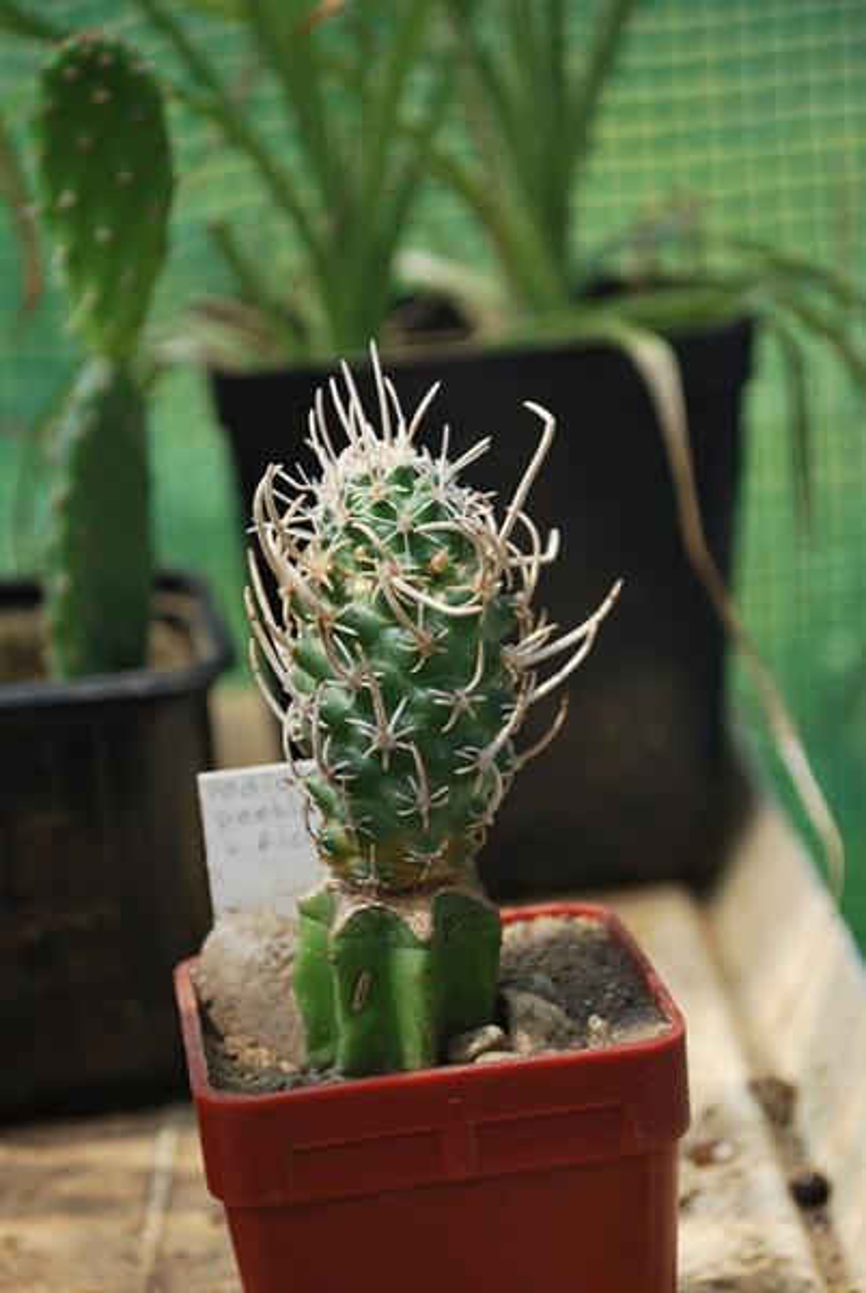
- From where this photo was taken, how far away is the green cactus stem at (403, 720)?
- It's 38.3 cm away.
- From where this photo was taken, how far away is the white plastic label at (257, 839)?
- It's 43.8 cm away.
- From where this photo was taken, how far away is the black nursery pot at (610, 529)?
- It's 56.9 cm away.
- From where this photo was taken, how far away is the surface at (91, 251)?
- It's 50.2 cm away.
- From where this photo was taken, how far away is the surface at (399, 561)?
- It's 38.4 cm away.
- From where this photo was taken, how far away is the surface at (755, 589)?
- It's 72.5 cm away.
